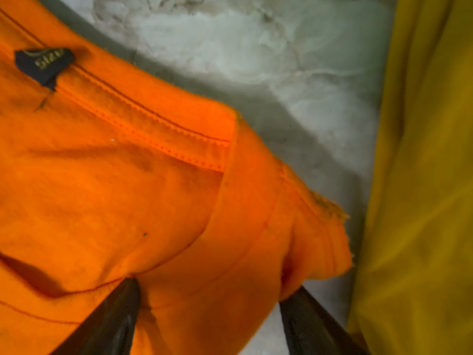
To point right at the orange t-shirt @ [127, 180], the image-frame shift for the gripper is up.
Relative to the end effector, the orange t-shirt falls on the left.
